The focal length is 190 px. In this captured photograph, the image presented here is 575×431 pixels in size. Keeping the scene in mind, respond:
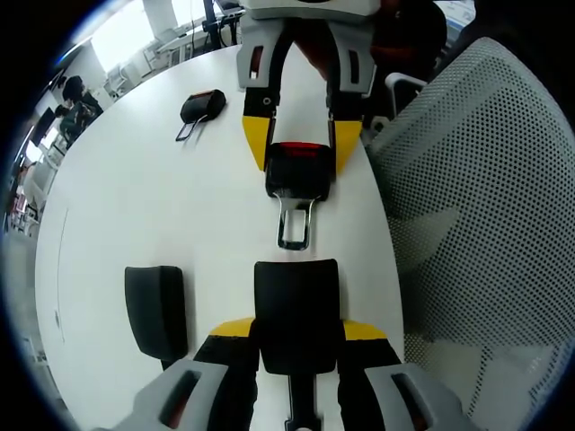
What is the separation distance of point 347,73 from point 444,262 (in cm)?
15.8

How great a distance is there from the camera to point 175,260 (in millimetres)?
137

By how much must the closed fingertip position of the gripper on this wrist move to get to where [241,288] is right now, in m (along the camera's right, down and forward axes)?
(-0.043, -0.014, 0.015)

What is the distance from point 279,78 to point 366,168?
0.108 m

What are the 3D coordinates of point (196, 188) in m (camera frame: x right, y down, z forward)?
(-0.093, -0.037, 0.157)

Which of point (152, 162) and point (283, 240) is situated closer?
point (283, 240)

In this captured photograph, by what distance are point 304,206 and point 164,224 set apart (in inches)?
5.09

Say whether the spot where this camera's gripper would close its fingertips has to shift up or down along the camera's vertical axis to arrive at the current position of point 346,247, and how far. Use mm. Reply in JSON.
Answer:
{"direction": "up", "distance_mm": 44}

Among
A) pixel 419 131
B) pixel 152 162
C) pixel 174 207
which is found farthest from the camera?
pixel 152 162

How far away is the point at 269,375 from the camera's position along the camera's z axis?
4.29 inches

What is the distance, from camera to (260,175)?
0.159 meters

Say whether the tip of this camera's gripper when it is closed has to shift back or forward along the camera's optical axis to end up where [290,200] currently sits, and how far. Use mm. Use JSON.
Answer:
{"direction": "forward", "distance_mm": 22}

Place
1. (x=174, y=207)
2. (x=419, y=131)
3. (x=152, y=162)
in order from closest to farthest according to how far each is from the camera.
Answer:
(x=419, y=131)
(x=174, y=207)
(x=152, y=162)

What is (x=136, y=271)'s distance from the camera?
0.102 meters

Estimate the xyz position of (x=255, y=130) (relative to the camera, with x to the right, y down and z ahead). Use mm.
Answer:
(-29, -70, 122)

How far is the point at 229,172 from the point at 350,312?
0.505 ft

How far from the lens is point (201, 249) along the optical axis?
0.140 meters

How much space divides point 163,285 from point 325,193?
13.4cm

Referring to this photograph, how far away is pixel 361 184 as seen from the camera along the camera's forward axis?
0.155 m

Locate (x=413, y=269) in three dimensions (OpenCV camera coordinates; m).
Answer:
(0.105, 0.037, 0.143)

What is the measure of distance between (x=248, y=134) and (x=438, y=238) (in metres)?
0.165

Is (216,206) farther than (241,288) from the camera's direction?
Yes

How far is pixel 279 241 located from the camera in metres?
0.136

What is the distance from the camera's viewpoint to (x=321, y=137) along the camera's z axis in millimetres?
172

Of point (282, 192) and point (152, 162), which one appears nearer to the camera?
point (282, 192)

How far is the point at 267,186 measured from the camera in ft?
0.447

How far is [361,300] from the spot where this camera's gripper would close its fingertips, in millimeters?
46
